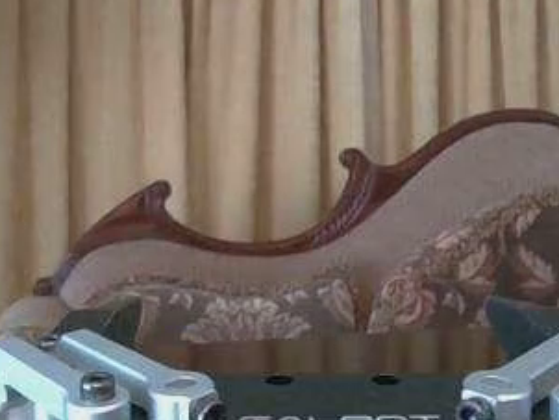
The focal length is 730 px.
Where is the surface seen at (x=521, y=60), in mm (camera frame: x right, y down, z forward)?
(922, -574, 2744)

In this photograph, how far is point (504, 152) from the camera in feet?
7.041

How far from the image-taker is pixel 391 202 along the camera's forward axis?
2148mm

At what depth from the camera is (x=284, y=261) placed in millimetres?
2067

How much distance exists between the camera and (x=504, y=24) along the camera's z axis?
2723mm

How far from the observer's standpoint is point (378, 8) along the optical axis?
2.626 metres

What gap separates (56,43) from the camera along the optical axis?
2461mm

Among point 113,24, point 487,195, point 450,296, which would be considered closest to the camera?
point 450,296

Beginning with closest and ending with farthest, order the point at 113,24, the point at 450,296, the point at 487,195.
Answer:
the point at 450,296 < the point at 487,195 < the point at 113,24

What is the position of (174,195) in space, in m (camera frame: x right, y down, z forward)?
(-0.364, -0.055, 2.550)

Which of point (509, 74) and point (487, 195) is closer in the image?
point (487, 195)

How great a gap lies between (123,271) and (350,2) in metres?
1.276

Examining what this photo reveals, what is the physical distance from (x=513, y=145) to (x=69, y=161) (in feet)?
4.821

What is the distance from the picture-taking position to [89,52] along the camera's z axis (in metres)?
2.487

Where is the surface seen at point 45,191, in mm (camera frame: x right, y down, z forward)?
(-809, -67, 2525)

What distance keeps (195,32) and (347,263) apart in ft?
3.360

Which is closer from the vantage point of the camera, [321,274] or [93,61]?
[321,274]

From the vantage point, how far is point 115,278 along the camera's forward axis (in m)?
1.938

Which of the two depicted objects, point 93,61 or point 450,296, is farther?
point 93,61

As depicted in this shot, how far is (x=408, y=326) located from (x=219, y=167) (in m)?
1.024

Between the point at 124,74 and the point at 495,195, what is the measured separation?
1.305 meters

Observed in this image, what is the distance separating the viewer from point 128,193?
256.1cm

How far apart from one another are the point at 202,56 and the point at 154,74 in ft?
0.600
